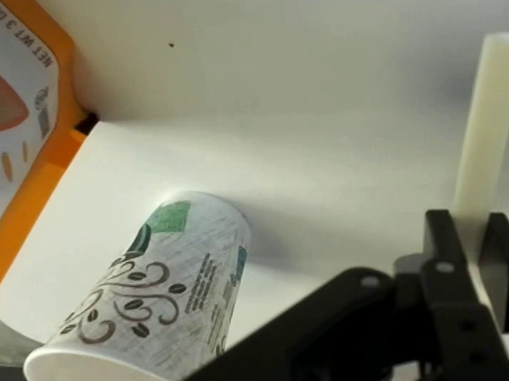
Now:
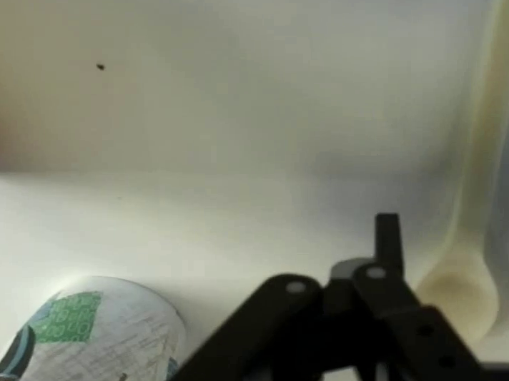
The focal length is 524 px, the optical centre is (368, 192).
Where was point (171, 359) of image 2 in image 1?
[240, 247]
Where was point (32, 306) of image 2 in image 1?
[148, 211]
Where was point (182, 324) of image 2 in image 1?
[247, 223]
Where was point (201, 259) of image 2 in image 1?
[256, 177]
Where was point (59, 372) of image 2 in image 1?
[167, 250]
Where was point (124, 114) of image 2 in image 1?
[192, 76]
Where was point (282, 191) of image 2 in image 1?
[304, 125]
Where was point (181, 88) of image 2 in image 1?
[226, 56]
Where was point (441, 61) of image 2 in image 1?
[400, 25]
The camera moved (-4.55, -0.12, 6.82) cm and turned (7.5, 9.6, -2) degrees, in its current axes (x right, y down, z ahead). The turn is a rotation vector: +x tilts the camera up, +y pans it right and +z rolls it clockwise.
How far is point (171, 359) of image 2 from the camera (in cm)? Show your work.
Same point in image 1: (240, 247)
Lens distortion: small
With the camera's turn undone = (240, 247) rotated by (-7.5, -9.6, 2) degrees = (134, 317)
Shift in y = 317 − 359 = -42 px
Pixels from centre = 317 − 192 = 125 px
Depth = (focal length × move down − pixels from centre × move ahead) ÷ shift = (524 × (-0.12) − 125 × 6.82) ÷ (-42) = (-62.88 − 852.5) ÷ (-42) = -915.38 ÷ (-42) = 21.8 cm
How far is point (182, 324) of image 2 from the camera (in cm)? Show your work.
Same point in image 1: (247, 223)
Lens distortion: small
With the camera's turn undone = (247, 223) rotated by (-7.5, -9.6, 2) degrees = (144, 290)
Shift in x = 144 − 182 = -38 px
Pixels from centre = 144 − 368 = -224 px
Depth = (focal length × move right − pixels from centre × move ahead) ÷ shift = (524 × (-4.55) − (-224) × 6.82) ÷ (-38) = (-2384.2 − (-1527.68)) ÷ (-38) = -856.52 ÷ (-38) = 22.5 cm
